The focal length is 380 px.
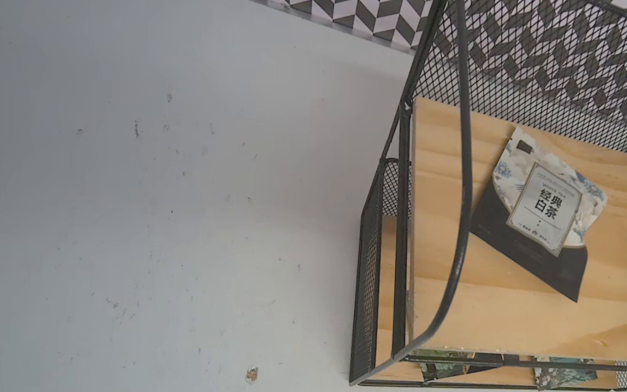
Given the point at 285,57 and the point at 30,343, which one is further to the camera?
the point at 285,57

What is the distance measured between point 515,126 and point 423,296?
141 millimetres

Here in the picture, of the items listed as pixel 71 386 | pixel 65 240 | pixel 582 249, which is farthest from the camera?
pixel 65 240

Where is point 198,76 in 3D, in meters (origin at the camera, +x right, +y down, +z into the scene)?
(-0.108, -0.107, 0.438)

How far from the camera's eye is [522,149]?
244 mm

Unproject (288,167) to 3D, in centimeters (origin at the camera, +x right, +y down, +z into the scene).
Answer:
(-2.1, -2.4, 40.6)

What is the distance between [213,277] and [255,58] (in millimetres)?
228

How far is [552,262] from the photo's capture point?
207 millimetres

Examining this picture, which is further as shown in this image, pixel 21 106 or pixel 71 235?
pixel 21 106

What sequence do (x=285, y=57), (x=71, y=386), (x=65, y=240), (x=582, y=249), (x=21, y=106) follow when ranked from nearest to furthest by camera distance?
(x=582, y=249), (x=71, y=386), (x=65, y=240), (x=21, y=106), (x=285, y=57)

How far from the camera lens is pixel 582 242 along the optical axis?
21.4 centimetres

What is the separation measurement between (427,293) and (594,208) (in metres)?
0.136

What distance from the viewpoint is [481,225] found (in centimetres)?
21.8

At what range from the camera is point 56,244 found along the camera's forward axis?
0.355 m

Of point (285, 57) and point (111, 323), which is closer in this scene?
point (111, 323)

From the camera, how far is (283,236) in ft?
1.227

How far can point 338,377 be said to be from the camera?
0.324 m

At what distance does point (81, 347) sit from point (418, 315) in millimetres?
266

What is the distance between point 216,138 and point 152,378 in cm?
21.0

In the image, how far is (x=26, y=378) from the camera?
1.027ft

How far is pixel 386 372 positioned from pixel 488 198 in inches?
7.16

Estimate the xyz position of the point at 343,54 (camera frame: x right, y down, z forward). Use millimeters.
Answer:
(41, -154, 479)

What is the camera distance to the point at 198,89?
432 mm
